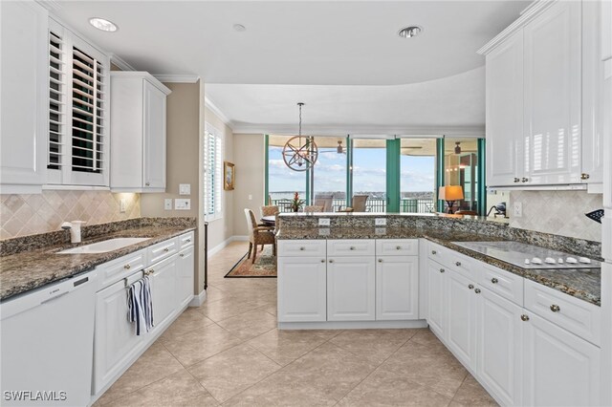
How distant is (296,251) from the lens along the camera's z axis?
271 centimetres

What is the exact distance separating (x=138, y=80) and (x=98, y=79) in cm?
31

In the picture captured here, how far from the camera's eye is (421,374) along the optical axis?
2119mm

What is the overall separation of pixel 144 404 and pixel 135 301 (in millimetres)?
641

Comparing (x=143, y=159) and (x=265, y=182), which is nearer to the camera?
(x=143, y=159)

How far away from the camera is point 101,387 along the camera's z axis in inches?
72.2

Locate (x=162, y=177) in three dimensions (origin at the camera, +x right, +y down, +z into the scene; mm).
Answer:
(-1567, -286, 3240)

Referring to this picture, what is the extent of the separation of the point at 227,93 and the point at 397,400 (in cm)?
497

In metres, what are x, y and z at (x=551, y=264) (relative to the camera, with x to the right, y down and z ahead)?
(1.32, 0.33, 1.60)

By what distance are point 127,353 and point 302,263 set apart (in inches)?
57.8

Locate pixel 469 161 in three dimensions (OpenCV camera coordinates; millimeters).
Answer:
(4517, -1152, 8242)

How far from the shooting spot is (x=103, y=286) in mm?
1825

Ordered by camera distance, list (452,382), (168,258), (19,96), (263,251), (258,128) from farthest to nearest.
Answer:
(258,128) > (263,251) > (168,258) > (452,382) > (19,96)

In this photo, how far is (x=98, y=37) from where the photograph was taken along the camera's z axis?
8.21 ft

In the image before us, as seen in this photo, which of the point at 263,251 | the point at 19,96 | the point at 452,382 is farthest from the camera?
the point at 263,251

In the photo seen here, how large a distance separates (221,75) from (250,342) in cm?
278

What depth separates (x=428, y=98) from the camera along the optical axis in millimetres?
5551

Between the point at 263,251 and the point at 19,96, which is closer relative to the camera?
the point at 19,96

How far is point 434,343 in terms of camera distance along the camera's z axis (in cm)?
255

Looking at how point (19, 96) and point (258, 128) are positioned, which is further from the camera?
point (258, 128)

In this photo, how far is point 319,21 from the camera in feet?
7.39

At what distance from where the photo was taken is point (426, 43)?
2588mm

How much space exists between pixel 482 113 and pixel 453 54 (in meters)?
4.46
